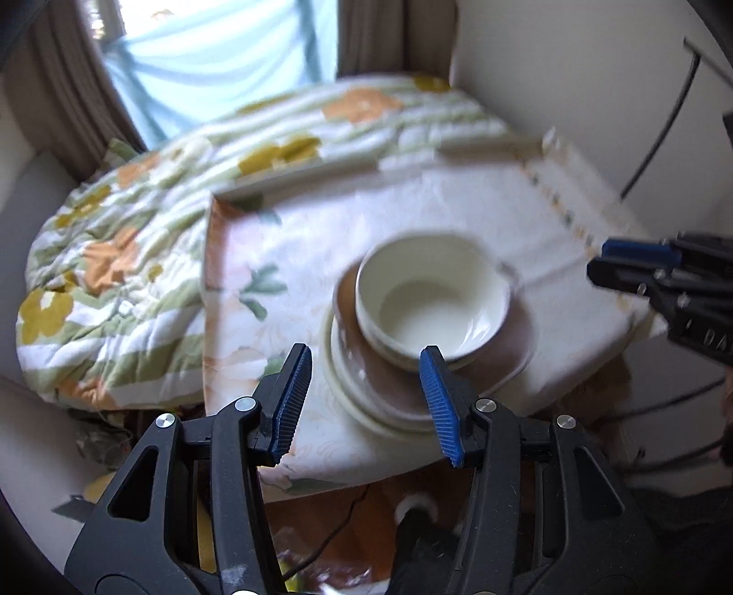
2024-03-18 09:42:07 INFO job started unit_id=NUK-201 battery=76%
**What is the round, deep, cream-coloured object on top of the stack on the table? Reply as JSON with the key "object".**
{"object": "bowl"}

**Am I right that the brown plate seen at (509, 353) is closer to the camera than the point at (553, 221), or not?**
Yes.

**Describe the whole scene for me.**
A stack of dishes sits on a table with a pale floral covering, beside a bed with a striped, flowered quilt. Behind the bed is a window with a light blue cloth and darker curtains. Black gripper jaws with blue pads reach in from the bottom, and another dark device is at the right.

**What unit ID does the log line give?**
The unit ID in the log line is NUK-201.

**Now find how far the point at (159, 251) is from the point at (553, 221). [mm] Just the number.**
843

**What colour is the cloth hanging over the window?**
Light blue

